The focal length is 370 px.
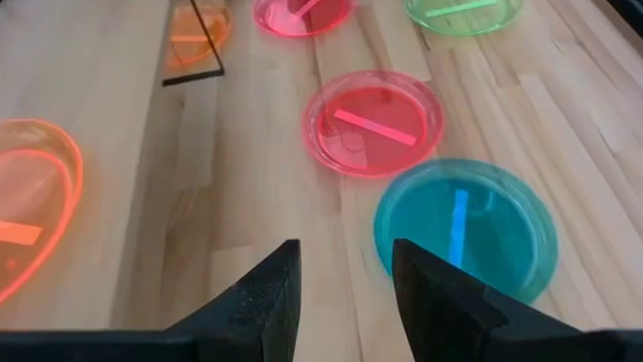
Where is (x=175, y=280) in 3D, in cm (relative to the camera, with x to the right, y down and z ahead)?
(-14.4, 9.8, 35.6)

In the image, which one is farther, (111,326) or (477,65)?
(477,65)

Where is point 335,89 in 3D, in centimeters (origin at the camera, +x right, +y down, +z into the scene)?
(1.7, -11.6, 46.5)

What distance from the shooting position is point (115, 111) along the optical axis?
0.918 feet

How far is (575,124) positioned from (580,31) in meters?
0.161

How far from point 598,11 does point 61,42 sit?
0.635 m

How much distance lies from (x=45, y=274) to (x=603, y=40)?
24.34 inches

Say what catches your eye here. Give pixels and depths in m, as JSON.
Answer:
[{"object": "cyan plate", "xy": [463, 228], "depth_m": 0.350}]

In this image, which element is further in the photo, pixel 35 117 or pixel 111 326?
pixel 35 117

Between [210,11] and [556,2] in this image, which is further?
[210,11]

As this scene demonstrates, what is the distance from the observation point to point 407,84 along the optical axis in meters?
0.456

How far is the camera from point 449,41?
49.5 centimetres

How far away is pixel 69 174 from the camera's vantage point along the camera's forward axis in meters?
0.245

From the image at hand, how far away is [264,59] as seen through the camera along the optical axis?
1.703 ft

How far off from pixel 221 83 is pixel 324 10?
198 millimetres

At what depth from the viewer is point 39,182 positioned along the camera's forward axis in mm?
247

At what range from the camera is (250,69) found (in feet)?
1.676

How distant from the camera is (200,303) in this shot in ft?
1.119
